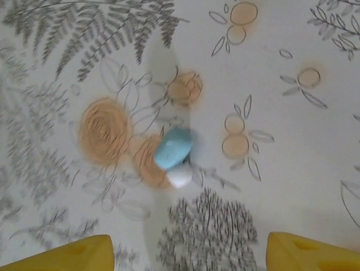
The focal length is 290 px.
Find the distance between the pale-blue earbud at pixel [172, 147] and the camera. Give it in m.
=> It's about 0.132 meters away.
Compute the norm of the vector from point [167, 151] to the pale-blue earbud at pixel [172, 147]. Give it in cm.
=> Straight line: 0.3 centimeters.
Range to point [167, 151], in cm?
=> Maybe 13.3 centimeters.
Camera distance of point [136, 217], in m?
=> Roughly 0.156 meters from the viewpoint.
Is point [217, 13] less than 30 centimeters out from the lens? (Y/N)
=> Y
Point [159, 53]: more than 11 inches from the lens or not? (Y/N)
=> N
